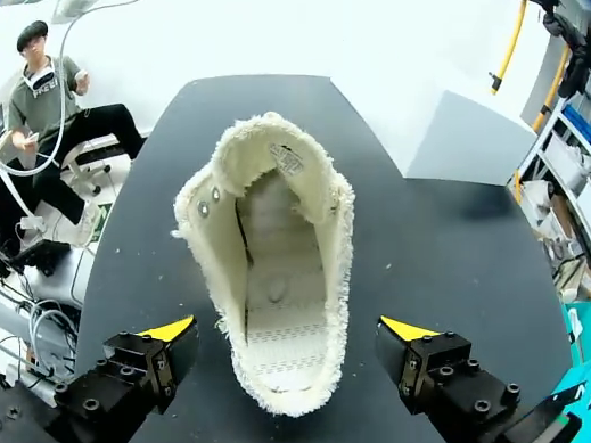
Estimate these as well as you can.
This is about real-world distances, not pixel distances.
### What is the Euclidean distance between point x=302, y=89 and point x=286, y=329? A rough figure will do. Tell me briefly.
approx 47 cm

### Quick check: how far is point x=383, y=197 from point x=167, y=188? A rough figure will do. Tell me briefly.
Somewhere around 26 cm.

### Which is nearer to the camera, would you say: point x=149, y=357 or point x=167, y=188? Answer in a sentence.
The nearer one is point x=149, y=357.

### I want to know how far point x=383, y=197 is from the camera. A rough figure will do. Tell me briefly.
28 cm, roughly.

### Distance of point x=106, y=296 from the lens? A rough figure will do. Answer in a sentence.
The camera is 17 cm from point x=106, y=296.

